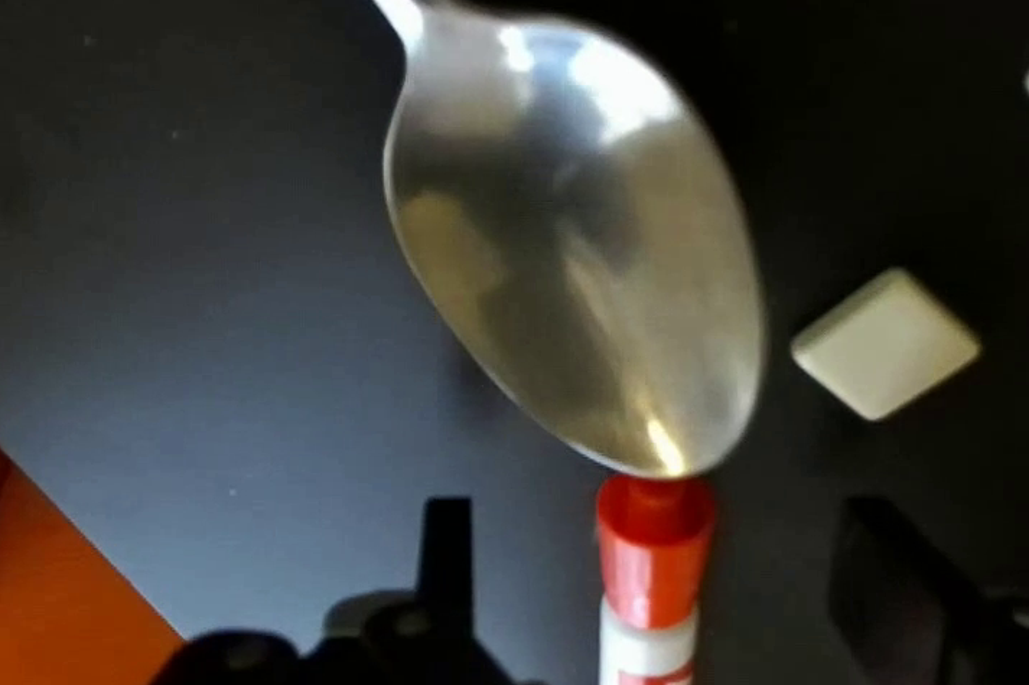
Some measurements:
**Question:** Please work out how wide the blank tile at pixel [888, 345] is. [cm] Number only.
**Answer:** 1.9

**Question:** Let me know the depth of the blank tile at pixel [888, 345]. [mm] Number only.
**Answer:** 149

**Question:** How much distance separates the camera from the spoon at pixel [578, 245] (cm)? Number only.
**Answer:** 13.2

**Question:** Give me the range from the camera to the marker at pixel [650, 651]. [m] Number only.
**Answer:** 0.184

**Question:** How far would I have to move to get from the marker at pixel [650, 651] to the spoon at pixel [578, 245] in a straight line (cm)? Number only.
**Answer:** 8.2

